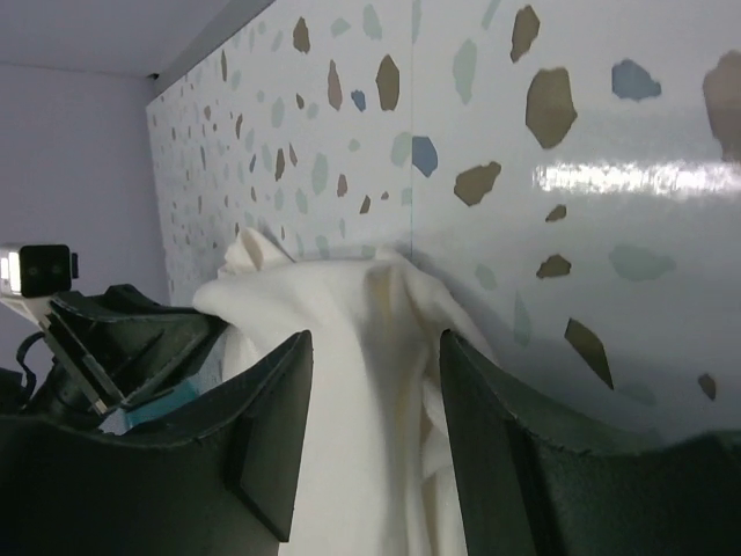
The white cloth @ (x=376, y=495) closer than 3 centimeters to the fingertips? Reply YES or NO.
NO.
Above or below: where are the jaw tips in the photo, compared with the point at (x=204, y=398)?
Above.
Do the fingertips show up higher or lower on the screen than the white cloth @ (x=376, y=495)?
Higher.
